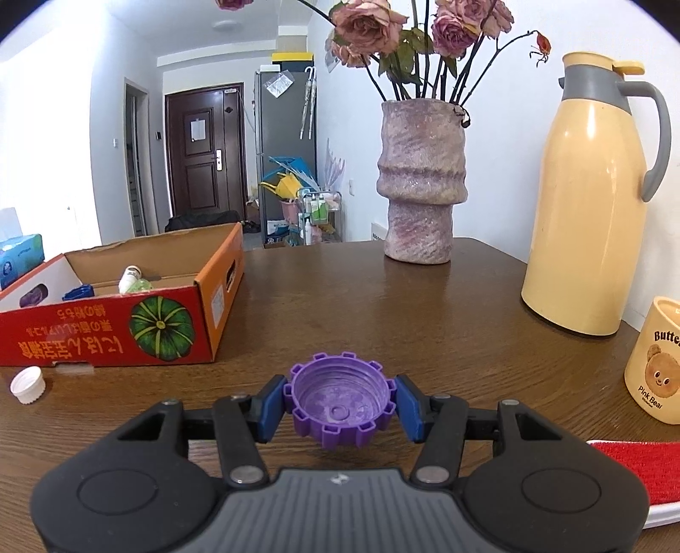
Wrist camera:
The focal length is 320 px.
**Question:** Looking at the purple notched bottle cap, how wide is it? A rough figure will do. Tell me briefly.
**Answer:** It measures about 4 centimeters.

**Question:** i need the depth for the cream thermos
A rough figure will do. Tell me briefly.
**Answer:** Approximately 22 centimeters.

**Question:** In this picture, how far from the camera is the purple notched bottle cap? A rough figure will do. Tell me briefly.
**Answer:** Close to 13 centimeters.

